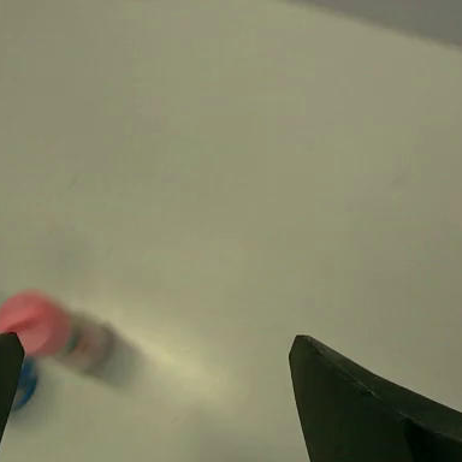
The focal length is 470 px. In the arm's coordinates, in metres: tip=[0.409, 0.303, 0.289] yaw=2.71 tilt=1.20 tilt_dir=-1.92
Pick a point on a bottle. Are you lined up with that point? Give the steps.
Bottle: at (48, 327)
Spot straight below the gripper: (231, 407)
Offset right in the image ≈ -0.115 m
Offset up in the image ≈ 0.046 m
Image right, in the arm's axes = (cos(yaw), sin(yaw)) = (cos(2.71), sin(2.71)) = (-0.908, 0.418)
Image up, in the arm's axes = (-sin(yaw), cos(yaw)) = (-0.418, -0.908)
Move = offset right * image right + offset up * image up = -0.115 * (-0.908, 0.418) + 0.046 * (-0.418, -0.908) = (0.085, -0.090) m
New position = tip + move = (0.409, 0.303) + (0.085, -0.090) = (0.494, 0.213) m
Distance to move = sqrt(0.085^2 + (-0.090)^2) = 0.124 m
Lined up (within 0.02 m)? 0.124 >= 0.02, so no
